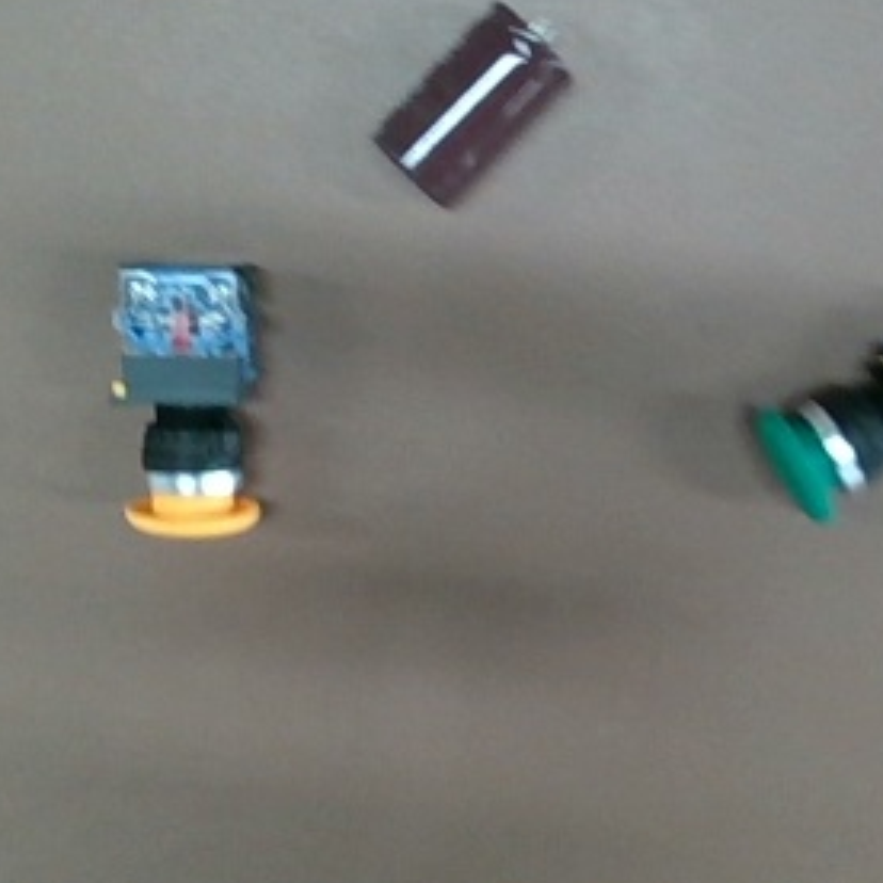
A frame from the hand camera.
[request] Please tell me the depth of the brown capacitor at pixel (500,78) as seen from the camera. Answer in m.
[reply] That's 0.332 metres.
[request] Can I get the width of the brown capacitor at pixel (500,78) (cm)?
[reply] The brown capacitor at pixel (500,78): about 2.9 centimetres.
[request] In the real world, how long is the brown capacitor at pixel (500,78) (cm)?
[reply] Around 5.3 centimetres long.
